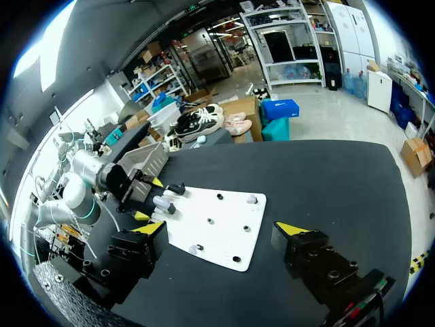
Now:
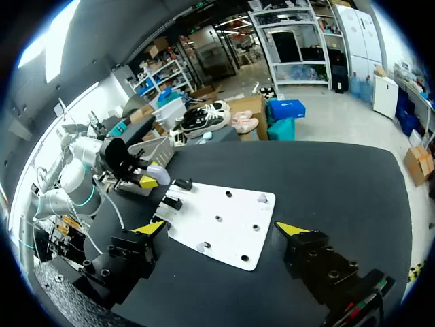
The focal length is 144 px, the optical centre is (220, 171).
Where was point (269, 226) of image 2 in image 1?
[261, 227]
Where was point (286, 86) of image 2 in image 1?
[279, 86]
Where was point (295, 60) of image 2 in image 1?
[288, 59]
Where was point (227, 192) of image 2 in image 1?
[218, 195]
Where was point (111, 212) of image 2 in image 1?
[108, 219]
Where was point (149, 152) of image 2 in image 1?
[144, 158]
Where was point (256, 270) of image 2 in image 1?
[249, 270]
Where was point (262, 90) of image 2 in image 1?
[256, 91]
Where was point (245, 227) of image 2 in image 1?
[236, 228]
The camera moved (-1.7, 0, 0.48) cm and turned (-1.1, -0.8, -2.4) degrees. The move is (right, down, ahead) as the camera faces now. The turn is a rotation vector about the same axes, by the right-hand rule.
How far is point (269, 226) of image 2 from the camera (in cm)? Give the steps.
Match in image 1: (261, 227)
Lens distortion: too large to triangulate
Depth ≈ 24.4 cm
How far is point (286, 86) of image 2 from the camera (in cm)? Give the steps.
Match in image 1: (279, 86)
Lens distortion: too large to triangulate
Depth ≈ 246.0 cm
